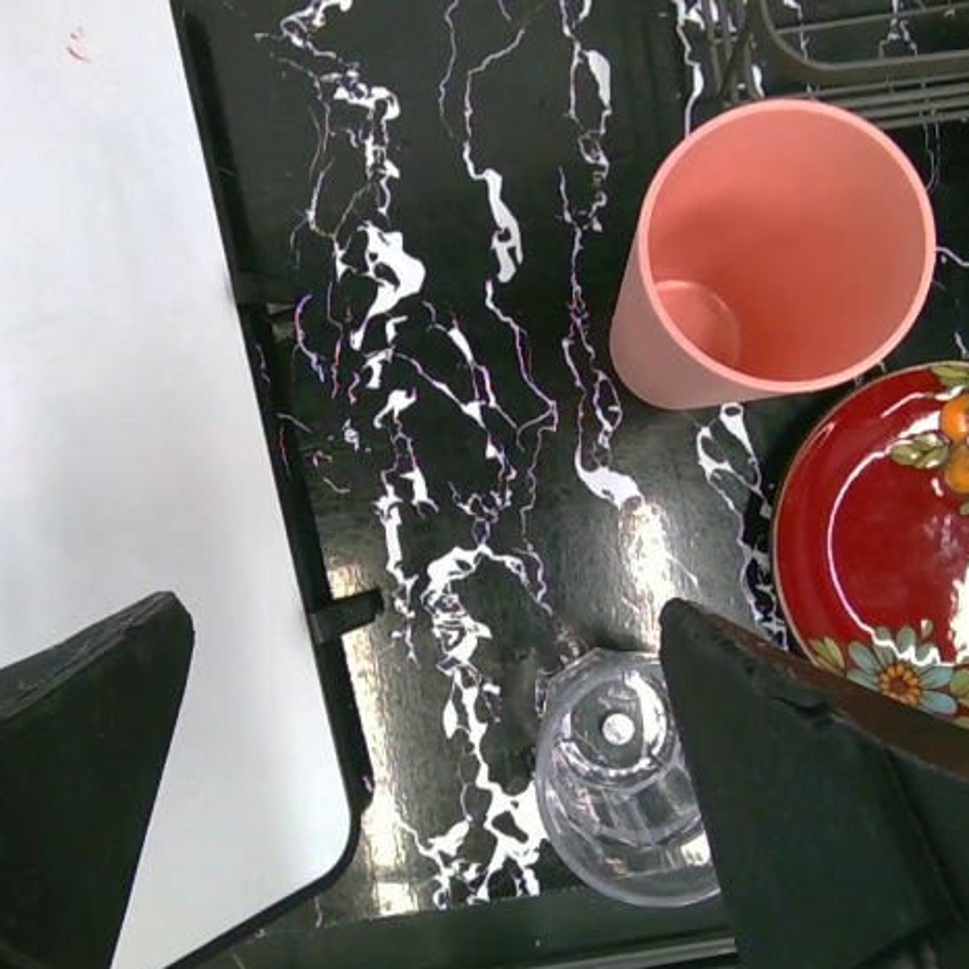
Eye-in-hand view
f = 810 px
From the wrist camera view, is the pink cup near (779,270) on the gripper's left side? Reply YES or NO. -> NO
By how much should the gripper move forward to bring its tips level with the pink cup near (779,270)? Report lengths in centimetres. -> 19.0 cm
